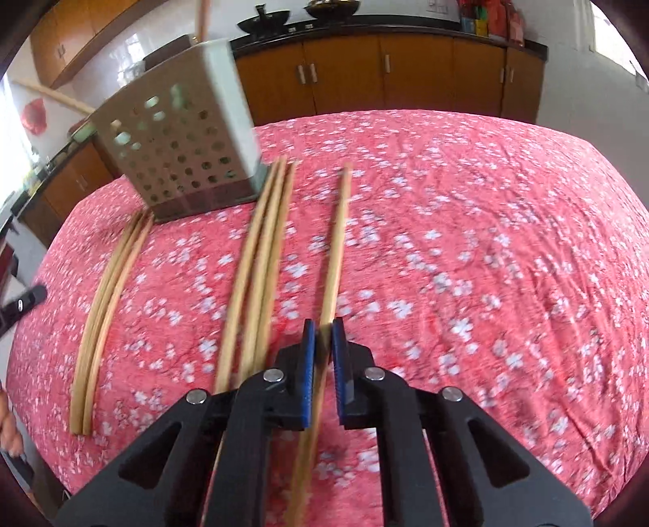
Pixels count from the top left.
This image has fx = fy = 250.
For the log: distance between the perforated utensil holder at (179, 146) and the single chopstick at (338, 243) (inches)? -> approximately 6.0 in
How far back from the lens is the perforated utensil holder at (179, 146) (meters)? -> approximately 0.165 m
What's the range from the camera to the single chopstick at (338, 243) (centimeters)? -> approximately 16.7 cm
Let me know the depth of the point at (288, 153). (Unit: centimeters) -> approximately 26.1 cm
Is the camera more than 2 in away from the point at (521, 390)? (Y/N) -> Y
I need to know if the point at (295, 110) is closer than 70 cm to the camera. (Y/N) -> N
